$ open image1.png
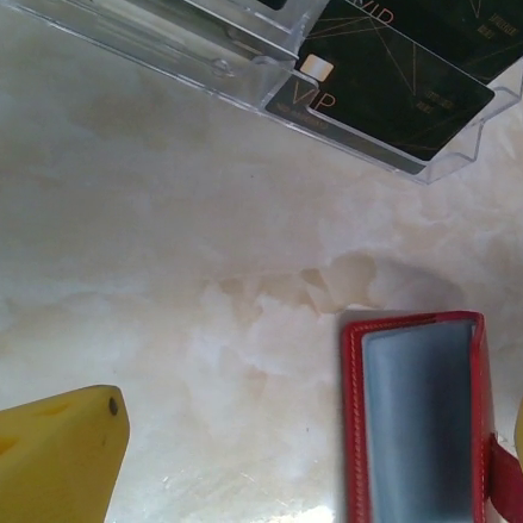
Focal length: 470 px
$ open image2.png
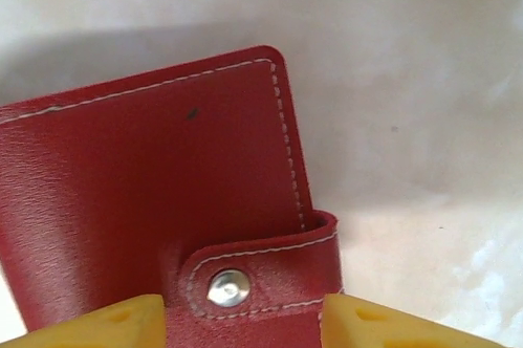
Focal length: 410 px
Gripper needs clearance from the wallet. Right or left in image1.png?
left
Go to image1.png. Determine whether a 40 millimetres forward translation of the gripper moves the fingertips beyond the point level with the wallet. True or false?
false
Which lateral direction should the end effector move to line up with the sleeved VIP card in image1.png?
right
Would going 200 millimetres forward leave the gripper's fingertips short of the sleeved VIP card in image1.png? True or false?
false
